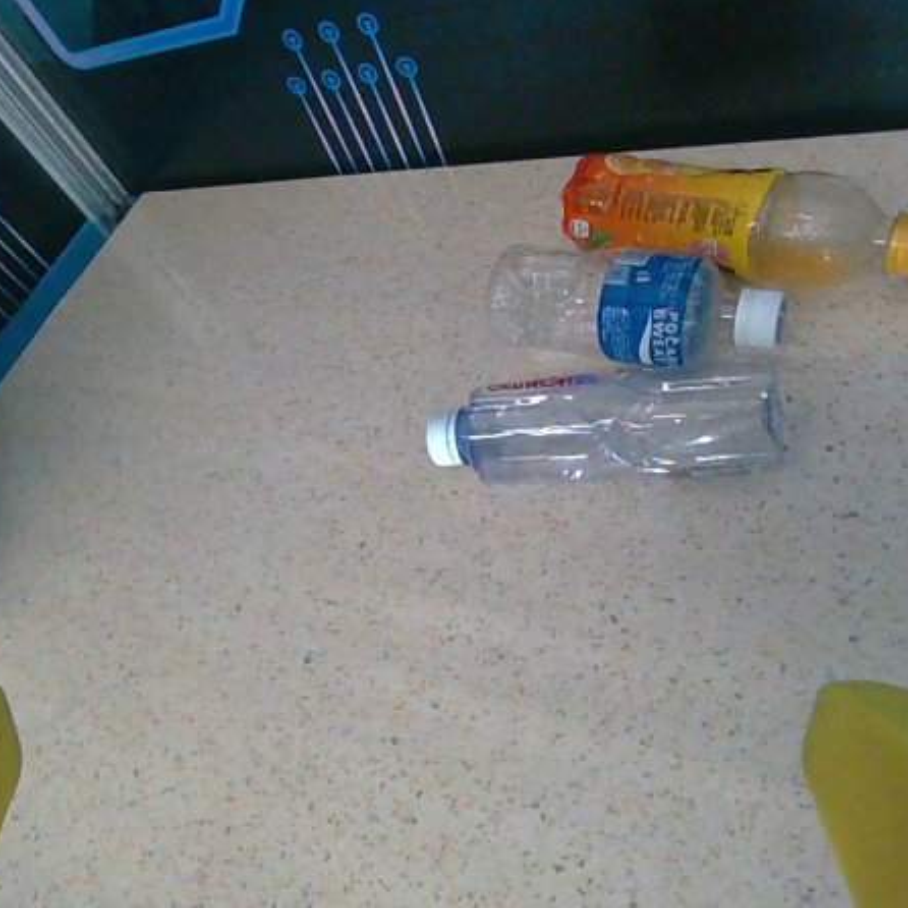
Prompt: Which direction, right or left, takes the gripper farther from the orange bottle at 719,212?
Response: left

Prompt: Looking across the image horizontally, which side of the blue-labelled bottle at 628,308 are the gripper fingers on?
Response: left

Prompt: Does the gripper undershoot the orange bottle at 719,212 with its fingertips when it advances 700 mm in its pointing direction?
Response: no

